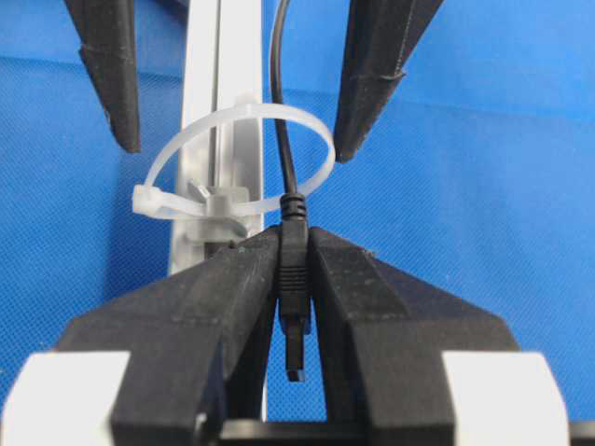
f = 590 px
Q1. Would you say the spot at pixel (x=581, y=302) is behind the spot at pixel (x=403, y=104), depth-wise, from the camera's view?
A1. no

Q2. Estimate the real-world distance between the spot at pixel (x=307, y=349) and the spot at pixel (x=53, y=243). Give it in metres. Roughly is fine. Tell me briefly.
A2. I'd say 0.09 meters.

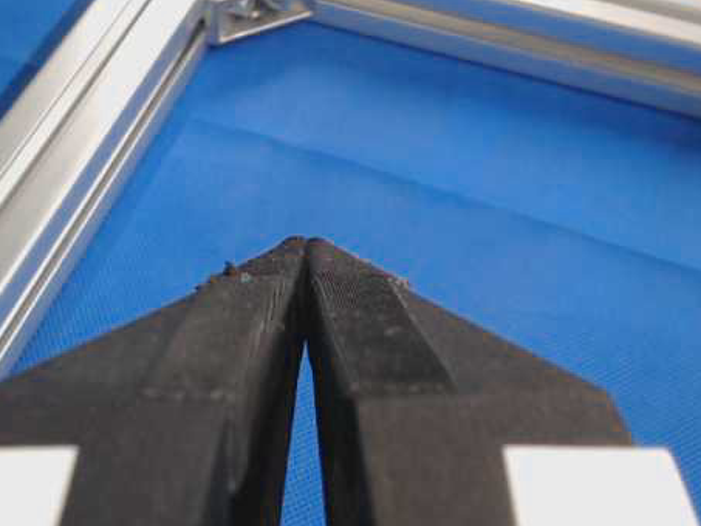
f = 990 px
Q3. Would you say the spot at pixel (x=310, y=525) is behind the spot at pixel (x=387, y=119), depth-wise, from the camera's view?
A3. no

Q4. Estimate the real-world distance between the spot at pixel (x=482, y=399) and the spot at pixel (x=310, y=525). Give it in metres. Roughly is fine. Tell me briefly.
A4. I'd say 0.15 meters.

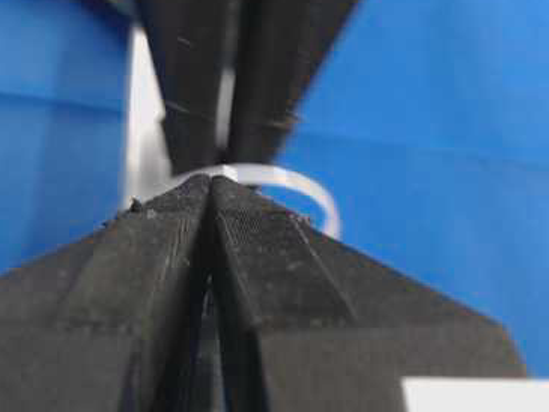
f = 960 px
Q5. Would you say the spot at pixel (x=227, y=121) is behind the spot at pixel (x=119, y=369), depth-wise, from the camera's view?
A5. yes

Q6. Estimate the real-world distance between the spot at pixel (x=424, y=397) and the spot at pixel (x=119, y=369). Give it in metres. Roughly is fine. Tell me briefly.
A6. I'd say 0.02 meters.

